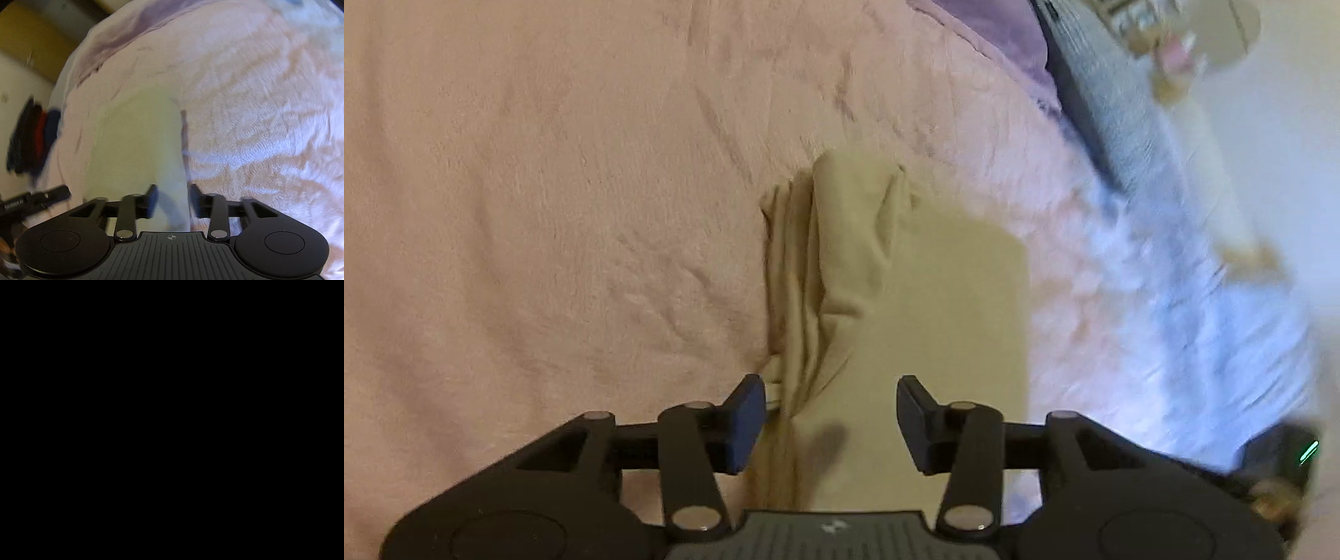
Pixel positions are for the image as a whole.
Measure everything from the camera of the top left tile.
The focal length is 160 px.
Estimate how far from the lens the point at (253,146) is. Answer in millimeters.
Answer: 176 millimeters, roughly.
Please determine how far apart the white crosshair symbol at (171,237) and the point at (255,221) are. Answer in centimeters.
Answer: They're about 3.9 centimeters apart.
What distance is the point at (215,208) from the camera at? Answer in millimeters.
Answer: I'd say 79 millimeters.
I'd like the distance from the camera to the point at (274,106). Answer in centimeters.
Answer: Close to 17.6 centimeters.
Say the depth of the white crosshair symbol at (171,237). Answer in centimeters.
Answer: It's about 5.7 centimeters away.
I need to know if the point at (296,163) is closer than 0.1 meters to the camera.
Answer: no
